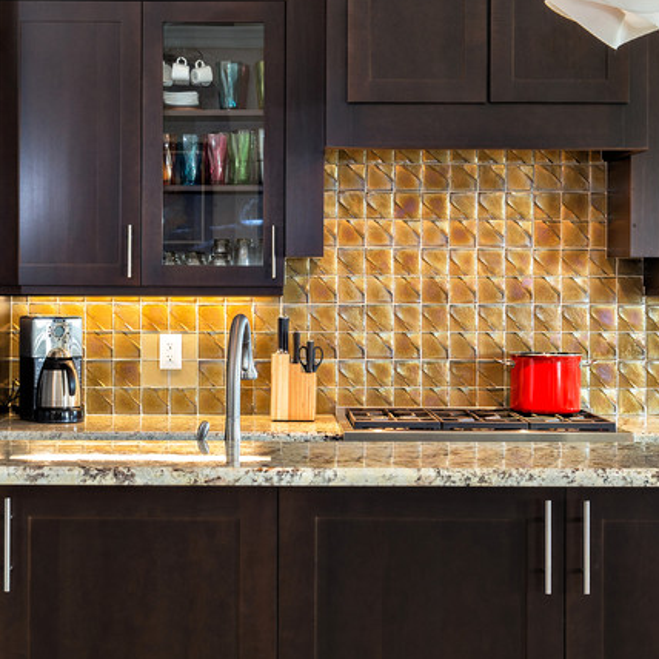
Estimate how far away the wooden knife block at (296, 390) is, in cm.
391.4
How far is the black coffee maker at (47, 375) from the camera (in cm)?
397.7
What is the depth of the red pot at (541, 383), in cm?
403.1
